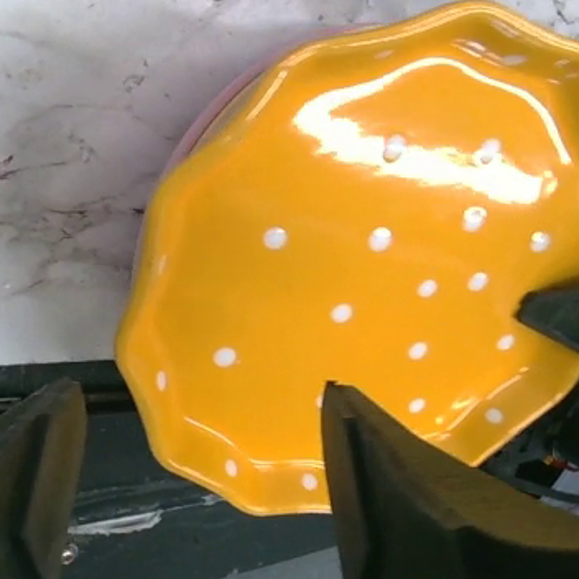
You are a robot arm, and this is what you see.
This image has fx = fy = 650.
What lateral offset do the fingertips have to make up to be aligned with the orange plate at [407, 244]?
right: 2.7 inches
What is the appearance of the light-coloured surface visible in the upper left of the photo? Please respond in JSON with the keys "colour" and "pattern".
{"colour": "white", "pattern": "marble-like with darker veins"}
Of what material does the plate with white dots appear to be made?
It appears to be made of a glossy, glazed ceramic.
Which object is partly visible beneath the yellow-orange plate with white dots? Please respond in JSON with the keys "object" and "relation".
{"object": "pink round dish", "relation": "under the yellow-orange plate with white dots"}
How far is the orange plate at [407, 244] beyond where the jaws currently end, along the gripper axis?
about 3.3 inches
